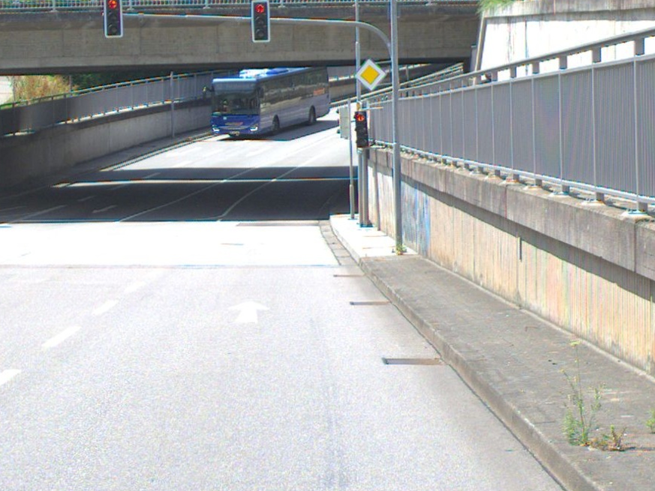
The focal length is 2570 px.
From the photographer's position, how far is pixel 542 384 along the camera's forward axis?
56.4 ft

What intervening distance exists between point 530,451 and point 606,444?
121cm

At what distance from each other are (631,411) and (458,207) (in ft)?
84.8

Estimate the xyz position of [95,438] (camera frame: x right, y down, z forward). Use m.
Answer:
(-1.35, 1.12, 15.03)

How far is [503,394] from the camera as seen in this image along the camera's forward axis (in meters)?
17.9

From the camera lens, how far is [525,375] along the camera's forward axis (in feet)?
58.6

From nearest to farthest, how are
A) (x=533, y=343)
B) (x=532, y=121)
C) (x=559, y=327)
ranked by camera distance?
(x=533, y=343) → (x=559, y=327) → (x=532, y=121)

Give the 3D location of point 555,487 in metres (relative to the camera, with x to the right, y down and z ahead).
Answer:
(1.12, 1.18, 12.60)

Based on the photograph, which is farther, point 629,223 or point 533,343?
point 533,343

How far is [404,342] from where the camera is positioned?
2341 centimetres

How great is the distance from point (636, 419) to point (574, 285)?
349 inches

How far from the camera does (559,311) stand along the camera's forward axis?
2496 centimetres

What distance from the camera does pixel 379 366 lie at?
812 inches

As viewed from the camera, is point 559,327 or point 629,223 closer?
point 629,223

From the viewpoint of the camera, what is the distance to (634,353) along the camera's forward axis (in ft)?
63.4

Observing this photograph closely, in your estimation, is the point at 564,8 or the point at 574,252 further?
the point at 564,8

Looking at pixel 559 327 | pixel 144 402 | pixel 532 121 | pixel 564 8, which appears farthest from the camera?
pixel 564 8

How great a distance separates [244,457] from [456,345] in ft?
29.7

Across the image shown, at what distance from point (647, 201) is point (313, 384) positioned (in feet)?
12.3

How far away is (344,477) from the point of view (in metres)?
13.0

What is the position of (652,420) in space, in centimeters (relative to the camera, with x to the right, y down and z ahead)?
(184, 98, 1455)

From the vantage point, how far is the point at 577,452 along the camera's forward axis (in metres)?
13.1

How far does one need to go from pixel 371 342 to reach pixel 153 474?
10.6m
